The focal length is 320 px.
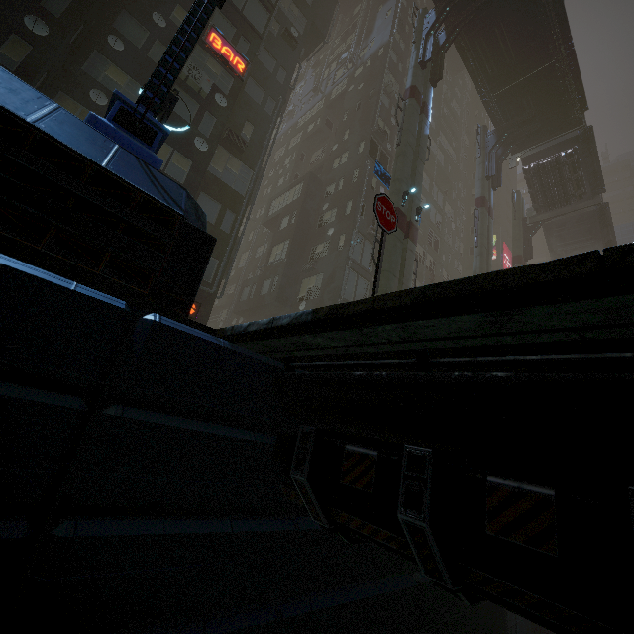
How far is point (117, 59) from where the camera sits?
46.3 ft

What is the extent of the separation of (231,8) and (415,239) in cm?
1582

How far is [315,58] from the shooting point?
1679 inches

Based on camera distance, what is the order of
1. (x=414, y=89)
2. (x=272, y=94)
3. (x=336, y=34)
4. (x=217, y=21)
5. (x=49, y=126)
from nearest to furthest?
(x=49, y=126), (x=217, y=21), (x=414, y=89), (x=272, y=94), (x=336, y=34)

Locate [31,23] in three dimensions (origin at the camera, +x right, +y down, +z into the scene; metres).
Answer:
(-9.78, -10.05, 10.85)

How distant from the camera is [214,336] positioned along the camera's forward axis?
3721mm

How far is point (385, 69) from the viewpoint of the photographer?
27141 millimetres

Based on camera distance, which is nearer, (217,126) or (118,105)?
(118,105)

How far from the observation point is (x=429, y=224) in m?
33.1

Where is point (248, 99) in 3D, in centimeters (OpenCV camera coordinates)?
(-411, -1298, 1892)

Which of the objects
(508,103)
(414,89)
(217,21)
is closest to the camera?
(217,21)

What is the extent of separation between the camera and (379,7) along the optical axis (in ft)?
111

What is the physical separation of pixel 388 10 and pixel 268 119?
23.9 meters

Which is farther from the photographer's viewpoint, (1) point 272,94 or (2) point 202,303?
(1) point 272,94

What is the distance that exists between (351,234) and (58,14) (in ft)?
53.1

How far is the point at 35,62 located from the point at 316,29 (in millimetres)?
21714

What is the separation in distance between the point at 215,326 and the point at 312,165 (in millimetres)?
19620

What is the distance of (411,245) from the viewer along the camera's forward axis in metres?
16.0

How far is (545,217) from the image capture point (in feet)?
100

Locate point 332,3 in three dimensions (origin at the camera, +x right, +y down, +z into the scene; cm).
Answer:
(127, -2598, 2627)

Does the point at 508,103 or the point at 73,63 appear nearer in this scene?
the point at 73,63

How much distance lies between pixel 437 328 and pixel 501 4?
2816 centimetres

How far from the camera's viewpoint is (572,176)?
2670 cm
